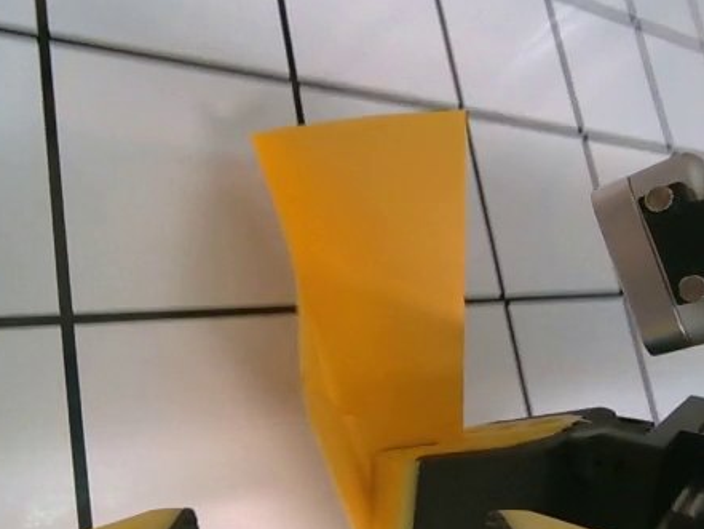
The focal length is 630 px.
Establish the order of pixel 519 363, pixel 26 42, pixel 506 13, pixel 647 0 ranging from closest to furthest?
pixel 26 42, pixel 519 363, pixel 506 13, pixel 647 0

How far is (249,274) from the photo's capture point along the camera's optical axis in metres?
0.24

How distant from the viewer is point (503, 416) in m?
0.29

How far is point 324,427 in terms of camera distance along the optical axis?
0.642ft

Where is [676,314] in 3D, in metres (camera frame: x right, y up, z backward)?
(0.067, -0.010, -0.132)

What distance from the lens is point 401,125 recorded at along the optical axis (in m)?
0.19

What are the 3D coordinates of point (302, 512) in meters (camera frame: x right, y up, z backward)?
(-0.018, -0.088, -0.219)

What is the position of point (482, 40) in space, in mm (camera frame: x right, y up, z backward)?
(73, 124, -362)

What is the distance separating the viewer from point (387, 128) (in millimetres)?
192

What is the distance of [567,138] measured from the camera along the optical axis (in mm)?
381

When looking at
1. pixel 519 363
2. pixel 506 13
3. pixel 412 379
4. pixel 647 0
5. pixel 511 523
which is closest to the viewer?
pixel 511 523

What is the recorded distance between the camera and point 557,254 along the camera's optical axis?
0.34 metres

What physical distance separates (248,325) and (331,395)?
0.165 feet

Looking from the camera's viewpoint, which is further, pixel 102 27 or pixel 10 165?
pixel 102 27

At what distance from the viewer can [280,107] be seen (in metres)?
0.27

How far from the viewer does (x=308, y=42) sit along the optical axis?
0.29 metres

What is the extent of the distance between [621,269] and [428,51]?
22.5cm

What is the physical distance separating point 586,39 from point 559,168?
11.6cm

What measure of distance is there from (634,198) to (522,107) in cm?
24.2

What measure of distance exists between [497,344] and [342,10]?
17.4 centimetres

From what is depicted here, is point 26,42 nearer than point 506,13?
Yes

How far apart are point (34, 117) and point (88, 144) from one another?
19 mm

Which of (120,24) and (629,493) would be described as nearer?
(629,493)
